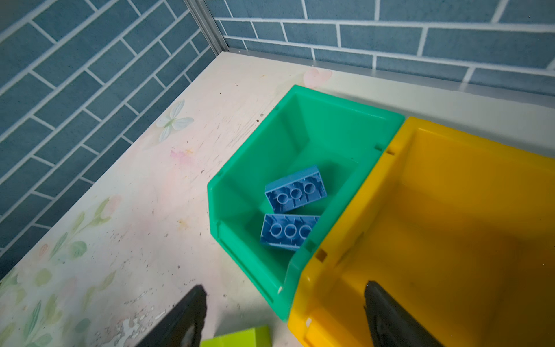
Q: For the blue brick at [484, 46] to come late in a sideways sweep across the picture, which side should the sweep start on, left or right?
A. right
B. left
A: B
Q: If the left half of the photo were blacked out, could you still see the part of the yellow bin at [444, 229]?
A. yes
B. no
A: A
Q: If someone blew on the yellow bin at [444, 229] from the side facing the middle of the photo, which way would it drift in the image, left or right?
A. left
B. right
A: B
